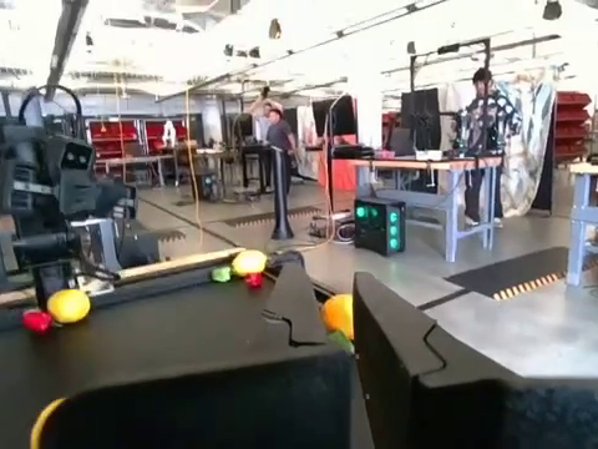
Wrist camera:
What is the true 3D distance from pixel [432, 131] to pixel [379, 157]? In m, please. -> 0.513
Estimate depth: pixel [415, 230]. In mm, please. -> 4304
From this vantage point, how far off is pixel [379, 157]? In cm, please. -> 365.6
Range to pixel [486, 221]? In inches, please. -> 138.5
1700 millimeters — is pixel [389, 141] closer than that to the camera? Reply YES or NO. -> NO
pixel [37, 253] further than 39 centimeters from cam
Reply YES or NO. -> YES
